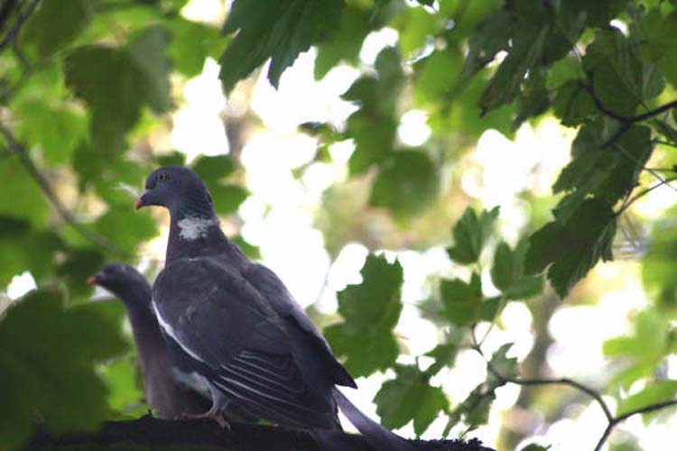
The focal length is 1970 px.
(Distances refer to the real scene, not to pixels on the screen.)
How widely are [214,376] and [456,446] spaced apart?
6.17 feet

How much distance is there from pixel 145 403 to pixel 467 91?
6.57 feet

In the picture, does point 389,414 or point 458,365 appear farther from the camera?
point 458,365

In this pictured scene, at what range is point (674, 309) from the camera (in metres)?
10.1

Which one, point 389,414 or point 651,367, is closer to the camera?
point 389,414

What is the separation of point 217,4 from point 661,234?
34.6 ft

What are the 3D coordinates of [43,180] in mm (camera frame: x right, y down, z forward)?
(-1200, -182, 8023)

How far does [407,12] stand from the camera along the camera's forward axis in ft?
30.5

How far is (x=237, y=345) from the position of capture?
7.07 m

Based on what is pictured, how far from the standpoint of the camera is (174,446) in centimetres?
515

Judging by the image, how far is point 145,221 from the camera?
9.28m

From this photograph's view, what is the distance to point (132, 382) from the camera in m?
9.75

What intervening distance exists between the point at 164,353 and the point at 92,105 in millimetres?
5132

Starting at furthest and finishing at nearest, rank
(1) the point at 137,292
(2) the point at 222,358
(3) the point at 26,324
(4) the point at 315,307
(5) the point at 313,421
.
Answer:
1. (4) the point at 315,307
2. (1) the point at 137,292
3. (2) the point at 222,358
4. (5) the point at 313,421
5. (3) the point at 26,324

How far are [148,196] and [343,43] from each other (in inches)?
57.4

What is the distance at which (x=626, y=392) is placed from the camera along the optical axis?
963 cm

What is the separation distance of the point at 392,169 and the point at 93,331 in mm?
6342

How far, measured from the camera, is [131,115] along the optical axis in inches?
159

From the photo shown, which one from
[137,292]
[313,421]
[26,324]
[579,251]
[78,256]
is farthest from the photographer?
[137,292]

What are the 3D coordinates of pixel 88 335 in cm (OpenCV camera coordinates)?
(-37, 16, 288)

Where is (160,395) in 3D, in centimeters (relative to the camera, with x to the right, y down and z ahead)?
(-79, 75, 868)

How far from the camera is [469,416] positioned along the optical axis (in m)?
5.96

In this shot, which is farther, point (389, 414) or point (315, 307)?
point (315, 307)
